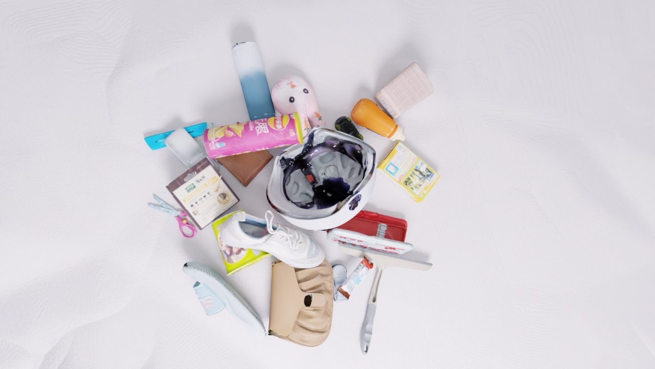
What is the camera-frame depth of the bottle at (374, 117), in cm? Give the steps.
Edges: (351, 112), (405, 137)
True size across the line of sight ≈ 14.8 cm
Size in the image = √((405 − 351)² + (137 − 112)²) = 60 px
Focal length ≈ 470 px
Depth = focal length × true size ÷ size in the image = 470 × 14.8 ÷ 60 = 115.9 cm
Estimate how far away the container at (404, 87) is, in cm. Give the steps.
Edges: (383, 110), (425, 74)
True size across the line of sight ≈ 13.5 cm
Size in the image = √((425 − 383)² + (110 − 74)²) = 55 px
Depth = focal length × true size ÷ size in the image = 470 × 13.5 ÷ 55 = 115.4 cm
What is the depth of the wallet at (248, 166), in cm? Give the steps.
Edges: (267, 150), (238, 181)
True size across the line of sight ≈ 9.9 cm
Size in the image = √((267 − 238)² + (181 − 150)²) = 42 px
Depth = focal length × true size ÷ size in the image = 470 × 9.9 ÷ 42 = 110.8 cm
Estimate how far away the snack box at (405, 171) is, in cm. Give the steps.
Edges: (388, 154), (430, 190)
True size across the line of sight ≈ 13.9 cm
Size in the image = √((430 − 388)² + (190 − 154)²) = 55 px
Depth = focal length × true size ÷ size in the image = 470 × 13.9 ÷ 55 = 118.8 cm
